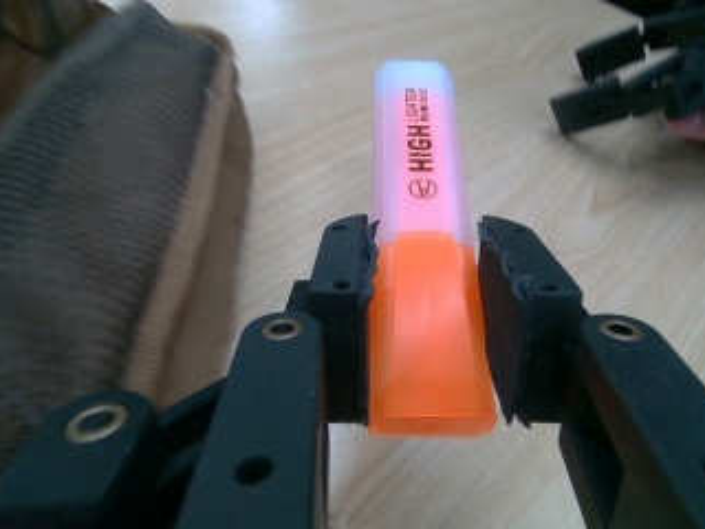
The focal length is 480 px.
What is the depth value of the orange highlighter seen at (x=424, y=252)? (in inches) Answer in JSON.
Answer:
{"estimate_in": 4.4}
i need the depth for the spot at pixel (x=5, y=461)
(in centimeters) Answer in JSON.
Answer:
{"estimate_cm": 10.4}
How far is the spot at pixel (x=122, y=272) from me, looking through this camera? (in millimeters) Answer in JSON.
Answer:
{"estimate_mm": 135}
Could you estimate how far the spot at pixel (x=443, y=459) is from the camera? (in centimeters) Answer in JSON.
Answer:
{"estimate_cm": 15.2}
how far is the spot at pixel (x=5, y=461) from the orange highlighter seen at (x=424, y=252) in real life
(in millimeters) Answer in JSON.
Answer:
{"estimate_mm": 99}
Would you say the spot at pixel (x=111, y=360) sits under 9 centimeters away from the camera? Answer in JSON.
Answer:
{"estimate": false}
